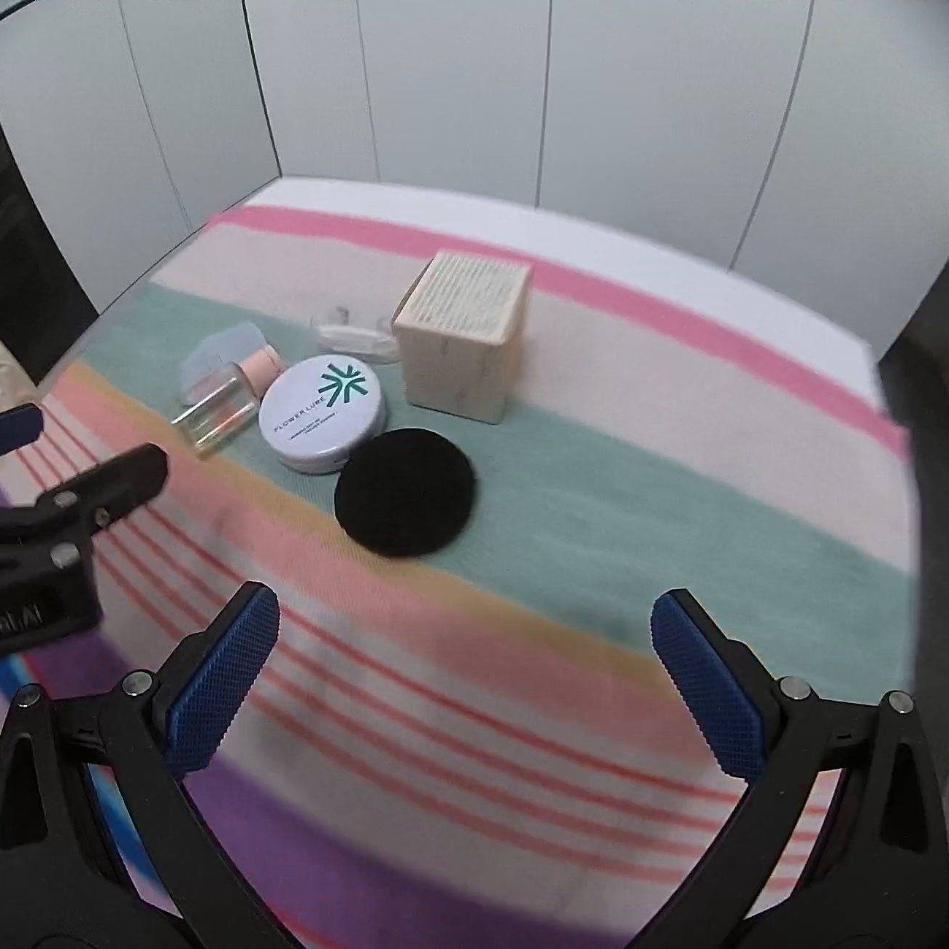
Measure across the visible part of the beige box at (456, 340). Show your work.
Physical size ~ 6.8 cm
Edges: (446, 412), (469, 255)
Size in pixels = sqrt((469 - 446)**2 + (412 - 255)**2) = 159 px
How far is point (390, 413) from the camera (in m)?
0.200
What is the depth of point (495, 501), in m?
0.177
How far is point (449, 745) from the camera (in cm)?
13.0
